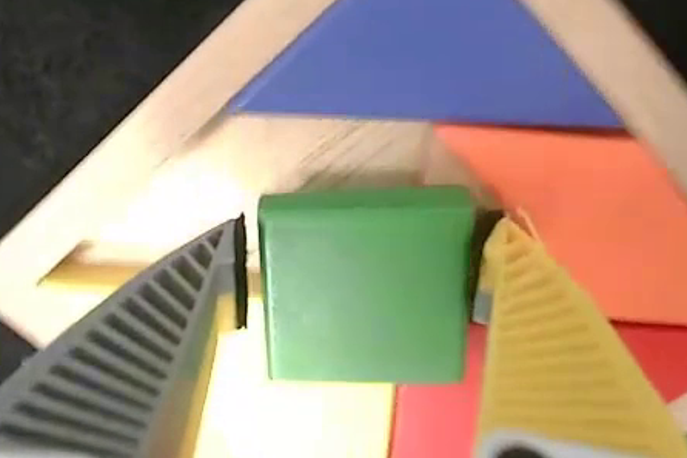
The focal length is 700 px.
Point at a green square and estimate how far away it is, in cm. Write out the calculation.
Pixel: (367, 284)
Endpoints: (264, 284), (465, 284)
Apparent size = 465 - 264 = 201 px
Actual size ≈ 3.4 cm
Depth = focal length * actual size / apparent size = 700 * 3.4 / 201 = 11.8 cm
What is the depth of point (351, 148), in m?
0.12
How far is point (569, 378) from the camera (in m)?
0.09
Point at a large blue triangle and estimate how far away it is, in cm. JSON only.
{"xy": [435, 33], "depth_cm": 11.2}
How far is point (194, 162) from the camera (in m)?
0.13
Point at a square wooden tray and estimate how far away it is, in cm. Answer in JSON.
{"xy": [108, 201], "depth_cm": 12.7}
